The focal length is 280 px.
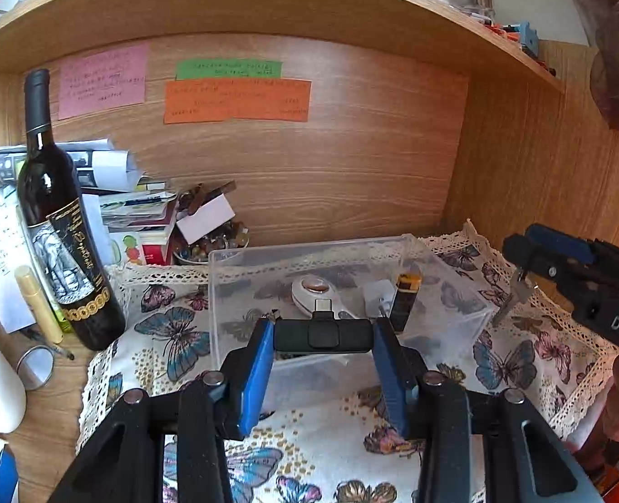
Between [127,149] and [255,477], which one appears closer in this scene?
[255,477]

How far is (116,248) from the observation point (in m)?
0.263

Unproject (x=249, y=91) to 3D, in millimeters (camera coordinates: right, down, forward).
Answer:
(-85, -220, 333)

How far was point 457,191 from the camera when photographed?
498mm

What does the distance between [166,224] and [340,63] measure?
0.327 meters

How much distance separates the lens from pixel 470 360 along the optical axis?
26.1cm

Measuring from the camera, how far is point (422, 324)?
1.018 feet

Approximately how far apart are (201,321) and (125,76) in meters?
0.340

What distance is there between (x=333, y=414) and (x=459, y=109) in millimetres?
544

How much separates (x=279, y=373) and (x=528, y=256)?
0.569 ft

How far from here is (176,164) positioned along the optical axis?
1.155 feet

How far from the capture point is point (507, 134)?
35.6 cm

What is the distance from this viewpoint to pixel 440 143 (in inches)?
18.24

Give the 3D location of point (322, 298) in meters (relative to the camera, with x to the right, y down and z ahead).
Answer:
(0.014, 0.049, 0.292)

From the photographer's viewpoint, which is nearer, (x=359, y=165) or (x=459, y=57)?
(x=459, y=57)

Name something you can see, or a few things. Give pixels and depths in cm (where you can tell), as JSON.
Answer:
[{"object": "white oval fob", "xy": [312, 291], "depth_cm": 29.7}, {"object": "small black plastic USB-C adapter", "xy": [322, 335], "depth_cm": 11.9}, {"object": "dark wine bottle", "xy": [58, 234]}, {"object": "clear plastic storage box", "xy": [233, 280]}, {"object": "butterfly-print cloth", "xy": [306, 461], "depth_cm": 16.9}, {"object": "black-and-yellow lighter", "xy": [404, 296], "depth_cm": 26.1}]

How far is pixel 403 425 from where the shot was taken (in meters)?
0.063

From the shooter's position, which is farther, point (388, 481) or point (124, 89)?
point (124, 89)
